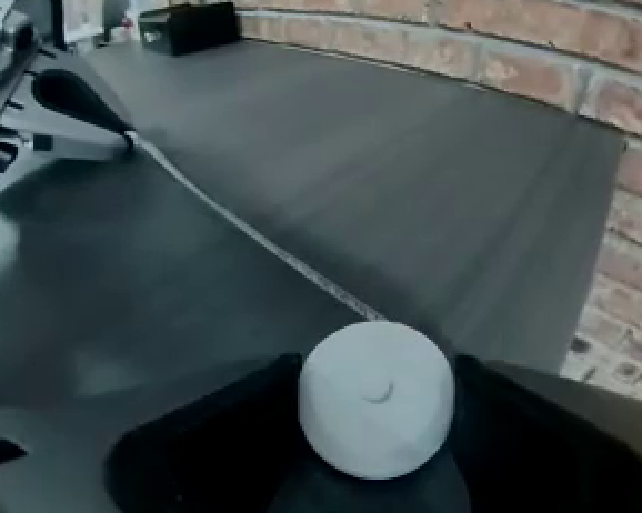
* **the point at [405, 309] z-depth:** 0.142 m.
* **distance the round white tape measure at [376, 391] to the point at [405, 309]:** 0.050 m.
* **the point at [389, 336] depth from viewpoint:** 0.106 m.
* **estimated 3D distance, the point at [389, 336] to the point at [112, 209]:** 0.201 m.
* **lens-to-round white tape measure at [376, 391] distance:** 0.099 m.
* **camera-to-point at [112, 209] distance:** 0.213 m.
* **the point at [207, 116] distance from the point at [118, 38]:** 1.194 m.
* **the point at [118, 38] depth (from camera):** 1.046 m.
